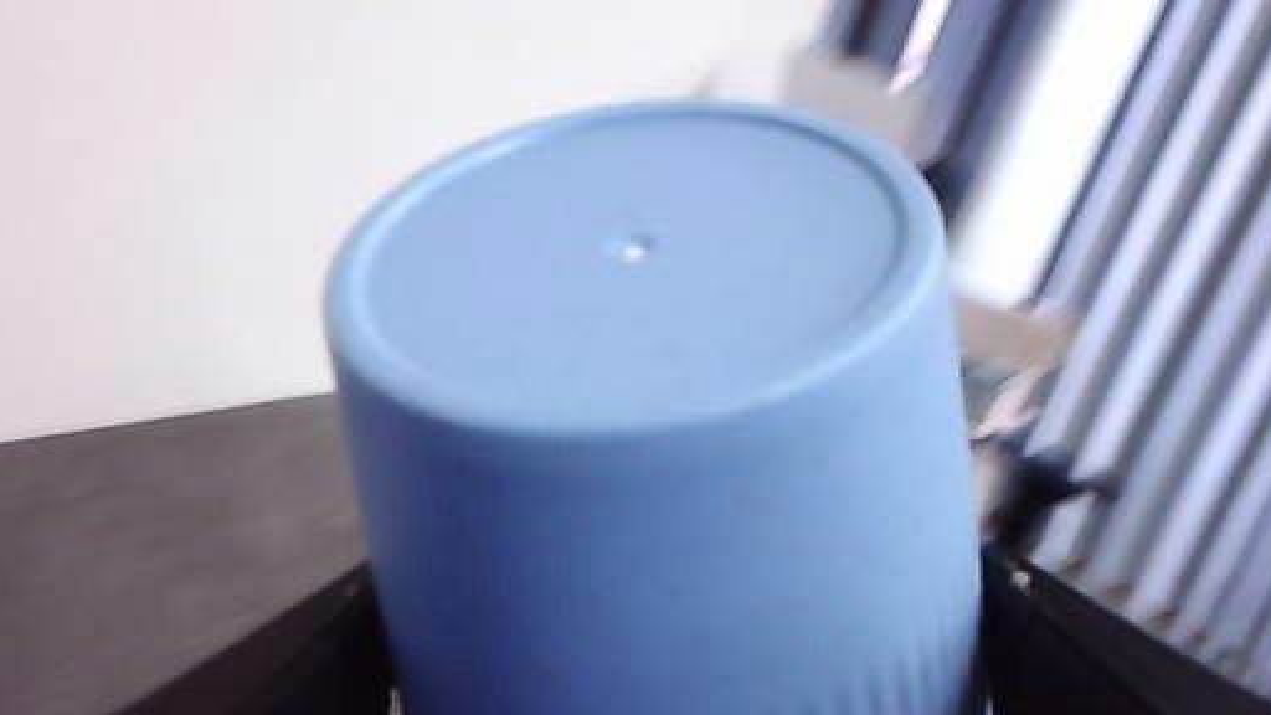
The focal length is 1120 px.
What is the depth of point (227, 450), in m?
0.881
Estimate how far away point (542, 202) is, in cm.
10.5
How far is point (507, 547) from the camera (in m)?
0.087
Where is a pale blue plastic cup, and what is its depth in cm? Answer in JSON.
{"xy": [649, 386], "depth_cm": 8.4}
